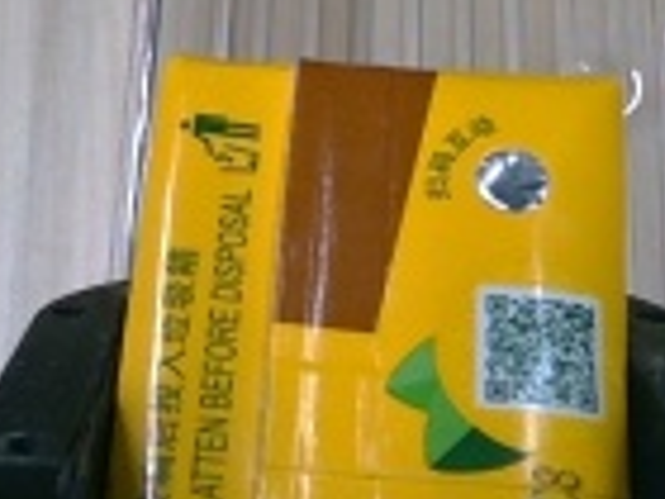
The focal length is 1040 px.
the depth at pixel (448, 102)? Answer: approximately 0.079 m
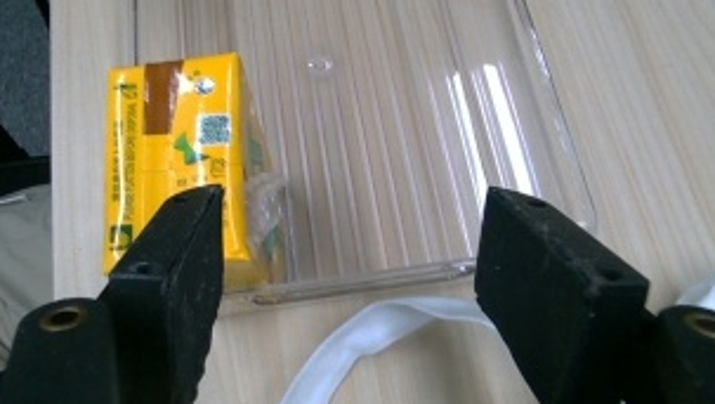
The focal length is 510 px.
the depth at pixel (499, 227)? Answer: approximately 0.096 m
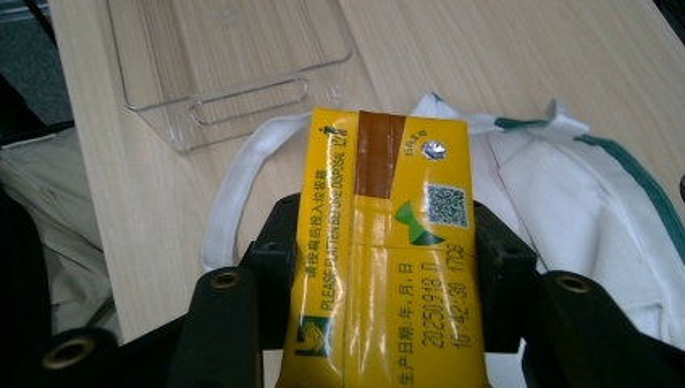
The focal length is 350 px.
the depth at pixel (611, 131)? Answer: approximately 0.336 m
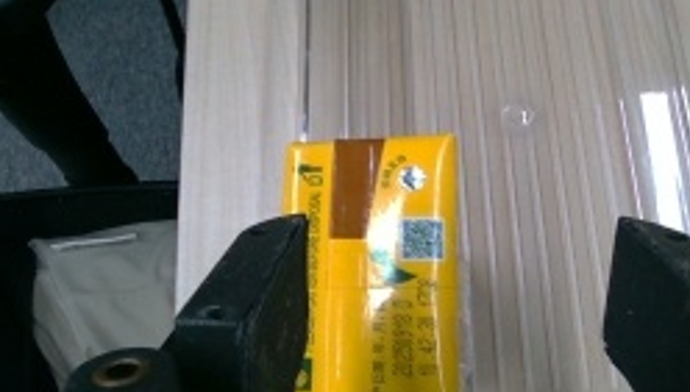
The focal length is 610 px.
the depth at the yellow drink carton at (376, 279)? Answer: approximately 0.128 m
